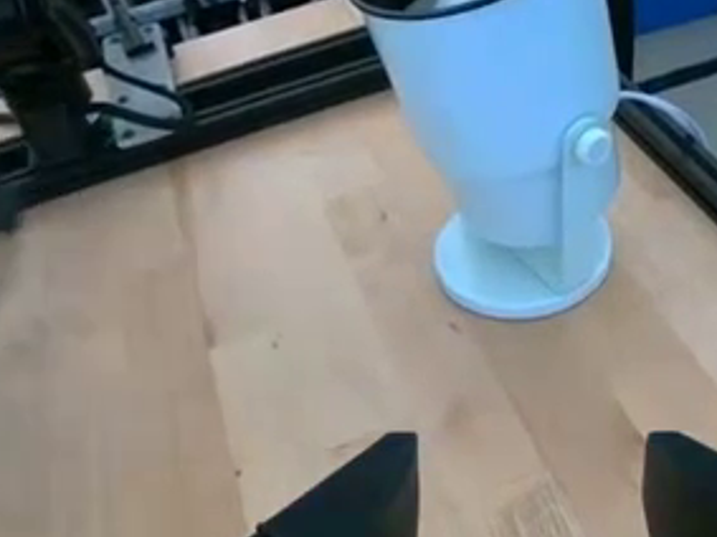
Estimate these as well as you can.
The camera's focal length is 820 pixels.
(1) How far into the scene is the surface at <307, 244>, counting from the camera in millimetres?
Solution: The camera is 527 mm from the surface at <307, 244>.
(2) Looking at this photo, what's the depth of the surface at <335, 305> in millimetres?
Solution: Its depth is about 480 mm.
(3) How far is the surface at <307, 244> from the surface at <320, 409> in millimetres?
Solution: approx 135 mm
